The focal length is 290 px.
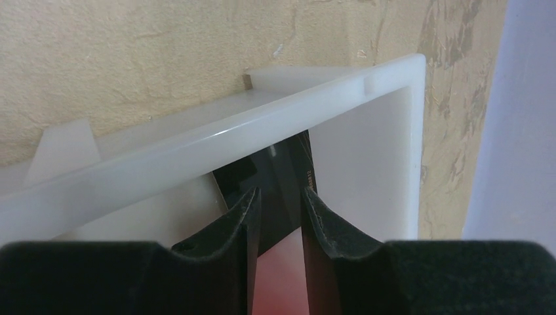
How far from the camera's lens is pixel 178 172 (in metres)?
0.066

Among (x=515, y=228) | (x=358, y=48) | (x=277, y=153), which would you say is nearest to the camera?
(x=277, y=153)

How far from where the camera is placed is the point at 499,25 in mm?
323

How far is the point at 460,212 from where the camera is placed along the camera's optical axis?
406mm

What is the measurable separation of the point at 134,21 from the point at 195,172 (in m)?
0.089

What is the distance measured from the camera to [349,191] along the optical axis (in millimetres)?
169

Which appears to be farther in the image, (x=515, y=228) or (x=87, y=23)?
(x=515, y=228)

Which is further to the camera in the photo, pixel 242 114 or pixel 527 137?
pixel 527 137

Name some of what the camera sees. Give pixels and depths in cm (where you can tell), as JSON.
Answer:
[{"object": "black card", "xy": [281, 165], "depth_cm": 17.4}, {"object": "clear bin", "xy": [263, 128]}]

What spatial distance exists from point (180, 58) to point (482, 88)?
14.18 inches

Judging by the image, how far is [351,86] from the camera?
92mm

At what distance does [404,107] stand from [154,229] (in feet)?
0.437

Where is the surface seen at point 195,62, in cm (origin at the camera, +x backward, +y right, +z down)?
(-13.7, -4.3, -4.8)

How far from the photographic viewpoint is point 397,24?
0.712 feet

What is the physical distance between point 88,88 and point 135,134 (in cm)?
2.6

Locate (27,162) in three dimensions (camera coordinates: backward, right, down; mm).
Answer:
(-108, -98, 0)

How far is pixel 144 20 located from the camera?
4.73 inches

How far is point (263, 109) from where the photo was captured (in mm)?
78
